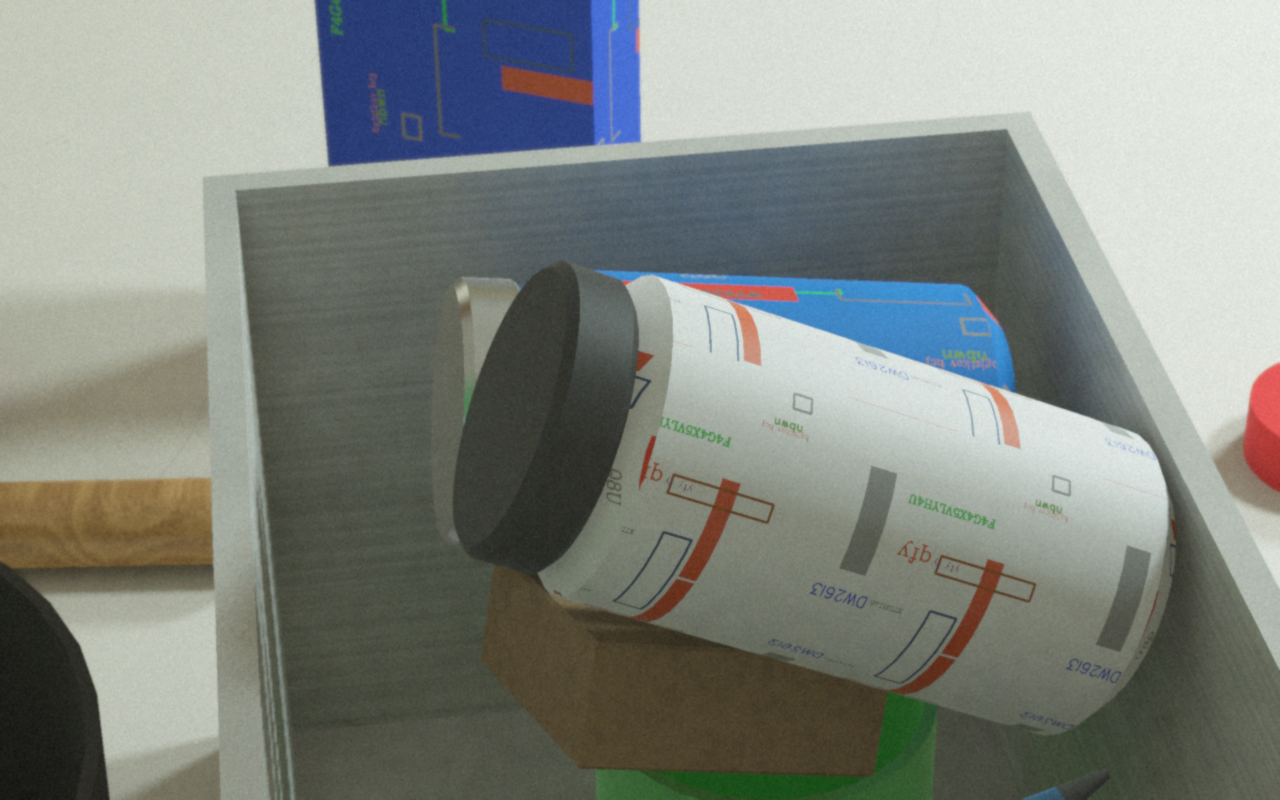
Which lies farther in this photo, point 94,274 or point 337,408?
point 94,274

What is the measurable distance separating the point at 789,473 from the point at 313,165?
1.688 feet

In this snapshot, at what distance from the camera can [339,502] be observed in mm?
729

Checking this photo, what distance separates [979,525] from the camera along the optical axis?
55.4 centimetres

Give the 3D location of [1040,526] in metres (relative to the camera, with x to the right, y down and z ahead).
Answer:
(0.078, 0.025, 0.559)

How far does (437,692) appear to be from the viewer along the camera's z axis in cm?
76.8

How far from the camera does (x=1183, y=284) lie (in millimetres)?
954

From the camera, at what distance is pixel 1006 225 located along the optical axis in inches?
27.69

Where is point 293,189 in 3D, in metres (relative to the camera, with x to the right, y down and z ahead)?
(-0.081, -0.049, 0.676)

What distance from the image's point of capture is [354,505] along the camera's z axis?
0.73 meters

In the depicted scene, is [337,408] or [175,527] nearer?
[337,408]

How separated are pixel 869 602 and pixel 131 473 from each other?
1.235ft

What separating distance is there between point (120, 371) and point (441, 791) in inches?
9.13

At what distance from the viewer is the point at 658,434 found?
533mm

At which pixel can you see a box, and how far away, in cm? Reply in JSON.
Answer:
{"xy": [670, 693], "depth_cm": 59.0}

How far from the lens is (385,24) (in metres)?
0.86

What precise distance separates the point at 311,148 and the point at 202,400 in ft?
0.53

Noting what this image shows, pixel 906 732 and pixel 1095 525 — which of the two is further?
pixel 906 732
